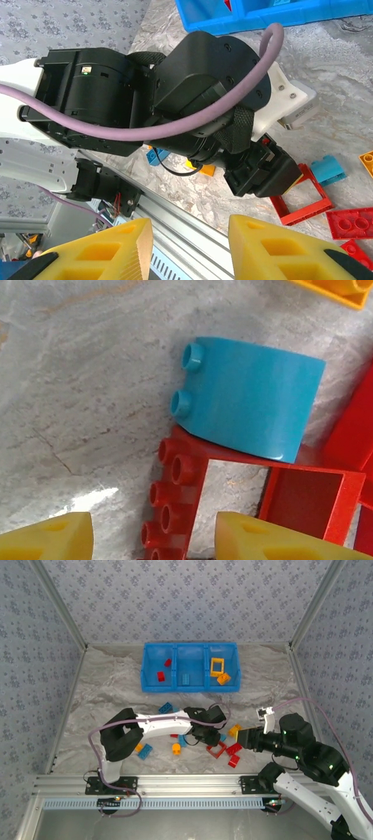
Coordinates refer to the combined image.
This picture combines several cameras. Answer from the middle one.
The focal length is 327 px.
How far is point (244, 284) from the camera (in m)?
0.114
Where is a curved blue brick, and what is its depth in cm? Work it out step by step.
Pixel: (249, 403)
Endpoints: (184, 382), (310, 412)
Span in pixels = √((310 − 184)² + (412 − 382)²) = 130 px
Physical span ≈ 4.0 cm
Distance from the camera = focal length × physical span ÷ span in pixels = 327 × 4.0 ÷ 130 = 10.1 cm
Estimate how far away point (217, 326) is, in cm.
11.5
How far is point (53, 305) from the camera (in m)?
0.101
